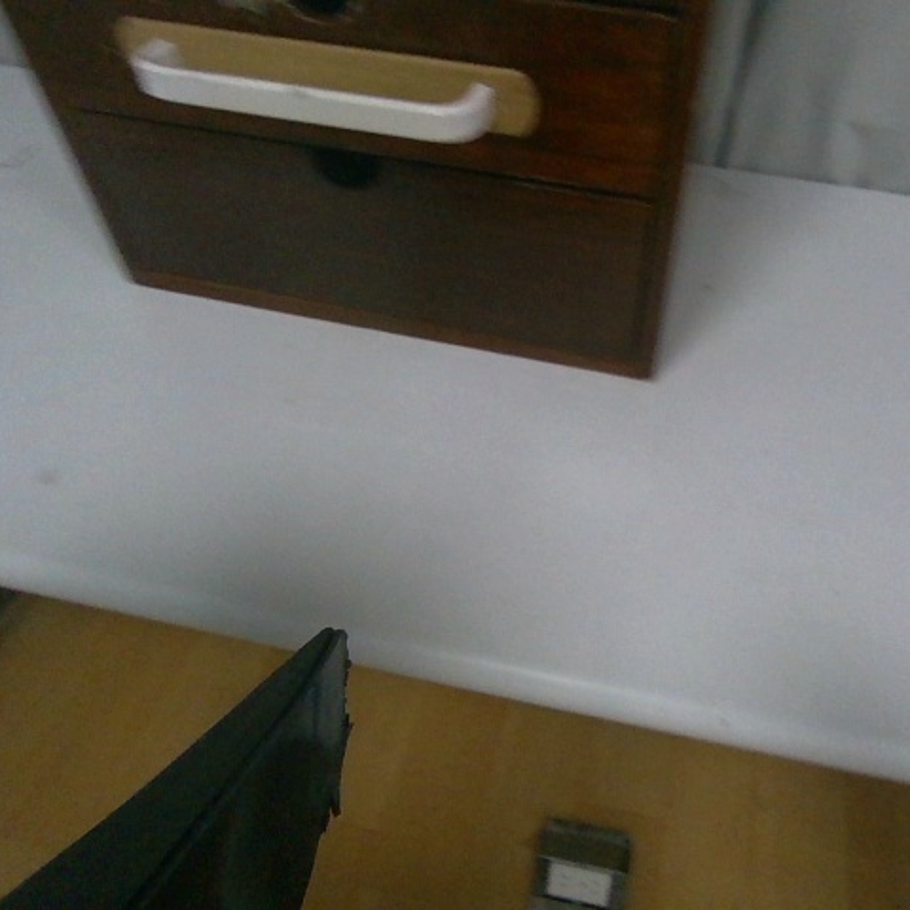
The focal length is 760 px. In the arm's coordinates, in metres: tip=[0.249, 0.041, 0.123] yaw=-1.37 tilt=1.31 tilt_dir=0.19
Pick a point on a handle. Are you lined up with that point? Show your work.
Handle: at (308, 91)
Where the gripper would land if lowered straight down: below the picture
Error right in the picture ~ -0.121 m
Error up in the picture ~ 0.289 m
Picture right, in the arm's axes = (cos(yaw), sin(yaw)) = (cos(-1.37), sin(-1.37)) = (0.199, -0.980)
Picture up, in the arm's axes = (-sin(yaw), cos(yaw)) = (0.980, 0.199)
Move = error right * picture right + error up * picture up = -0.121 * (0.199, -0.980) + 0.289 * (0.980, 0.199) = (0.259, 0.176) m
Goal = tip + move = (0.249, 0.041) + (0.259, 0.176) = (0.508, 0.217) m
Distance to move = sqrt(0.259**2 + 0.176**2) = 0.313 m
Lined up (within 0.02 m)? 0.313 >= 0.02, so no
